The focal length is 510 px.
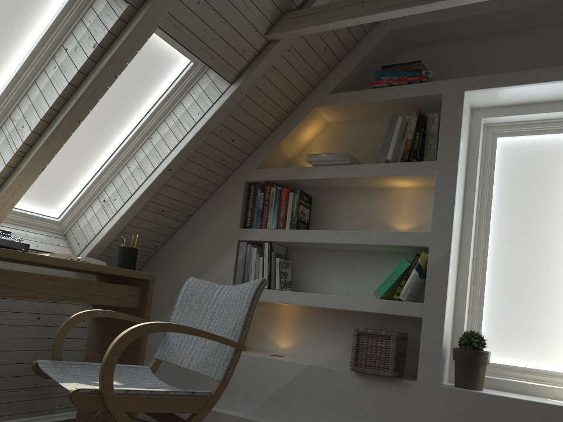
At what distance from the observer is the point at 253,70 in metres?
2.39

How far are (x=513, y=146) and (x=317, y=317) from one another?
1.30 meters

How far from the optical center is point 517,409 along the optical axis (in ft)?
6.51

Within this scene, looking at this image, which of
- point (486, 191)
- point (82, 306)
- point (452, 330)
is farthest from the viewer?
point (82, 306)

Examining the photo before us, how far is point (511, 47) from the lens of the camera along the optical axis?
255 centimetres

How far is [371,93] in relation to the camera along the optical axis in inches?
103

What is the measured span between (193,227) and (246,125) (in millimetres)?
687

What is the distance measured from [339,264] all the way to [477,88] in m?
1.06

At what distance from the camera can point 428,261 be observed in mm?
2294

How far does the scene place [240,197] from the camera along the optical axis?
287 centimetres

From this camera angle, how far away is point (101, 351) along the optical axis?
2469 mm

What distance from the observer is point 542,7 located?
237 cm

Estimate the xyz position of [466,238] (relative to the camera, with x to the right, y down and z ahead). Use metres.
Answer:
(0.88, 0.13, 2.44)

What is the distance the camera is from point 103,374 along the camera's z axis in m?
1.22

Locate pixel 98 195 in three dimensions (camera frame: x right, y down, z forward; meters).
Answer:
(-0.96, -0.08, 2.69)

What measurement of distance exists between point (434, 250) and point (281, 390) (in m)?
1.01

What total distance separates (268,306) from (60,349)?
4.53 ft

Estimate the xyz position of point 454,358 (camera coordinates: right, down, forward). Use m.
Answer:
(0.76, 0.65, 2.19)

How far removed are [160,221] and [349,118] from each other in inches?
46.6

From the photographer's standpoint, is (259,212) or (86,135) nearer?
(86,135)

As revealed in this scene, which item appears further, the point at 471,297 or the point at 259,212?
the point at 259,212

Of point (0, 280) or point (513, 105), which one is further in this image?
point (513, 105)

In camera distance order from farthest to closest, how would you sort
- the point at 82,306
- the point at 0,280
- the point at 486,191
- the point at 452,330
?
the point at 82,306, the point at 486,191, the point at 452,330, the point at 0,280
